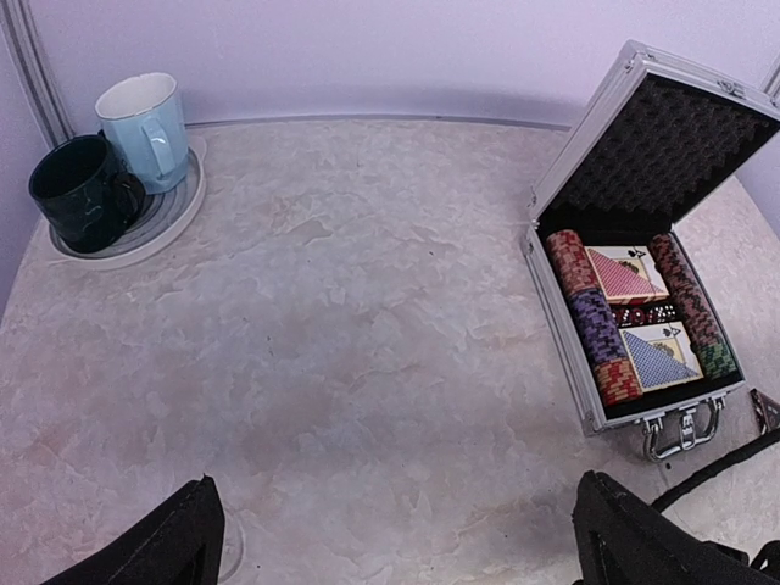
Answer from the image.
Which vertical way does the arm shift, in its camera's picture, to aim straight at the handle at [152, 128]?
up
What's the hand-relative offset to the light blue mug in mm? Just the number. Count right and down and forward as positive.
(-221, -49, 299)
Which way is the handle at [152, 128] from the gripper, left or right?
left
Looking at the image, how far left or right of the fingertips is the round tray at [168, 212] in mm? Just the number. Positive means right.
-225
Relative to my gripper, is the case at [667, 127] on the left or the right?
right
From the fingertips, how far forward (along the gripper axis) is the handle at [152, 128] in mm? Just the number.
283
